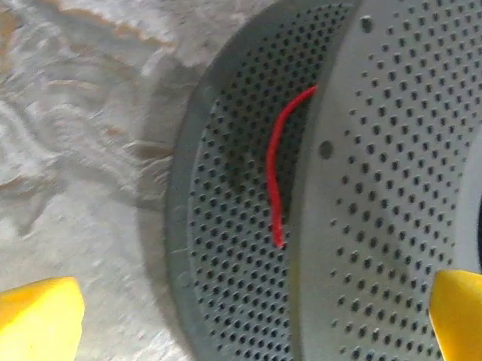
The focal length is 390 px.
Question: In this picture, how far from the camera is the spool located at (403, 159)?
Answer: 9.0 cm

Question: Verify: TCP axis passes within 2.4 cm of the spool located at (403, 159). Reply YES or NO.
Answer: NO

